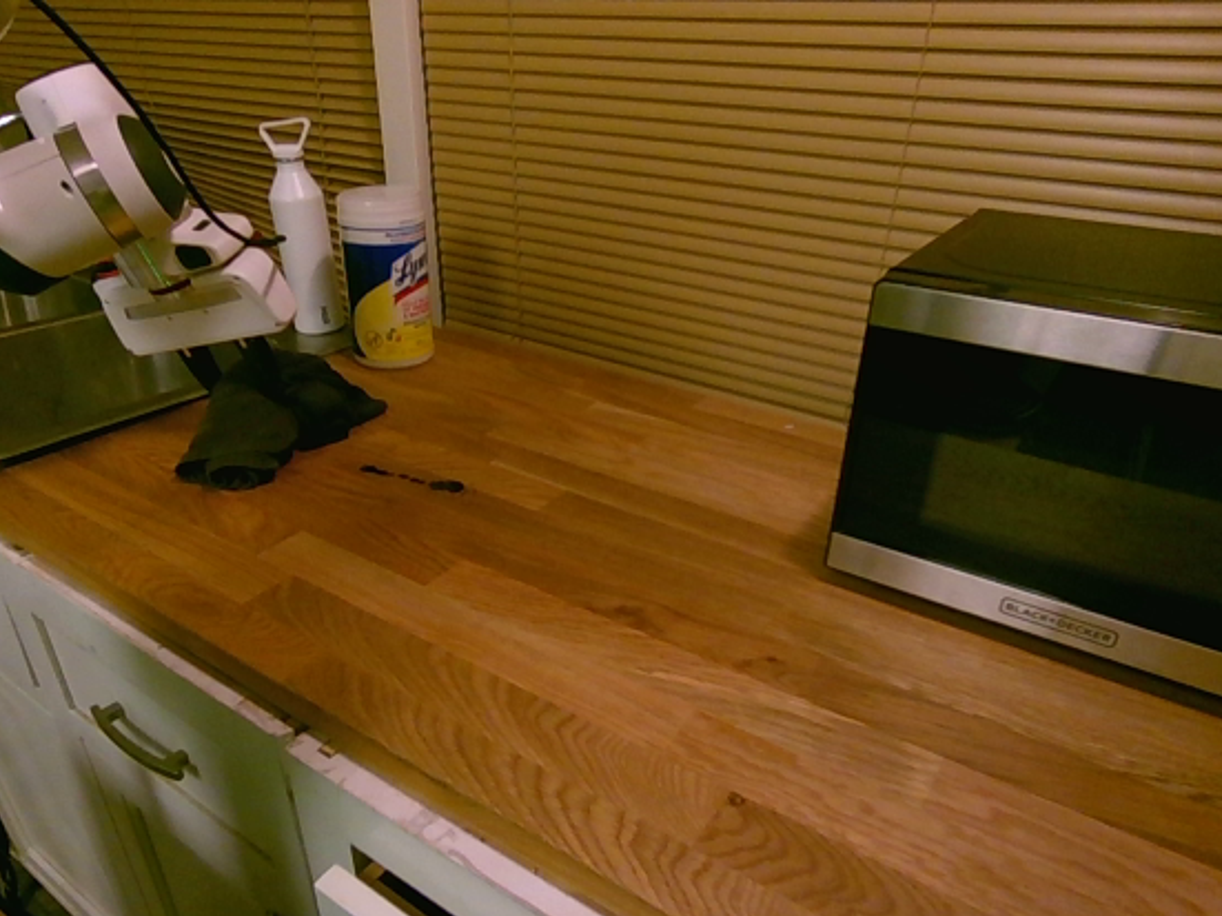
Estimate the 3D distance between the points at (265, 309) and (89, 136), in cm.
19.6
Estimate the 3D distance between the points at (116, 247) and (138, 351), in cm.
21.1
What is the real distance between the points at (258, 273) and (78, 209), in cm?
16.6
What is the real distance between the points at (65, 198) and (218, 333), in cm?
20.6
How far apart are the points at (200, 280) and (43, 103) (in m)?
0.174
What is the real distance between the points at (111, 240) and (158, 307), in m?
0.163
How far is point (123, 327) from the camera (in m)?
0.880
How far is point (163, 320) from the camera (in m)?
0.861
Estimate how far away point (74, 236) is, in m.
0.677
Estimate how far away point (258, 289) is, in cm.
80.5
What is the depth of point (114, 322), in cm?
87.9
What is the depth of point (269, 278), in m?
0.819
